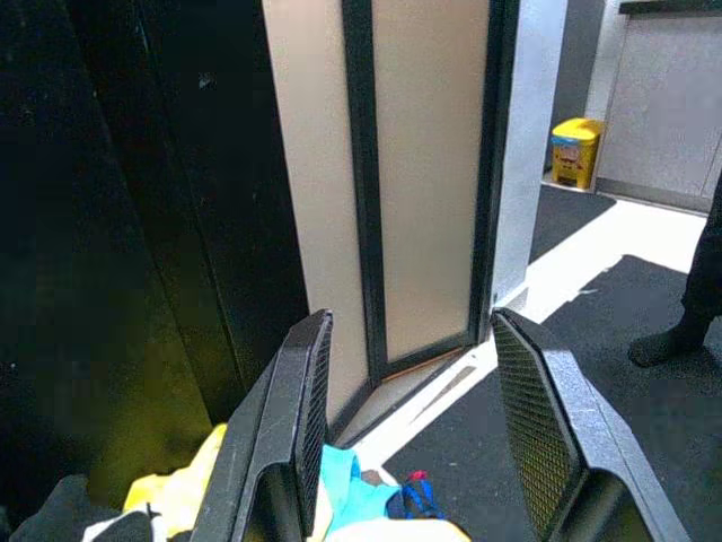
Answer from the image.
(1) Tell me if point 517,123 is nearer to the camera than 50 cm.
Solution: No
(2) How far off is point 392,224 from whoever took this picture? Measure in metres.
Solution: 0.939
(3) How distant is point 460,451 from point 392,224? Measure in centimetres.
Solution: 49.5
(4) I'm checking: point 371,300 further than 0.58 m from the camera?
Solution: Yes
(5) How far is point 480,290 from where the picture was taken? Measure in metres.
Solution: 1.142
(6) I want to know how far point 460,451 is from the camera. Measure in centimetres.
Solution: 95.1
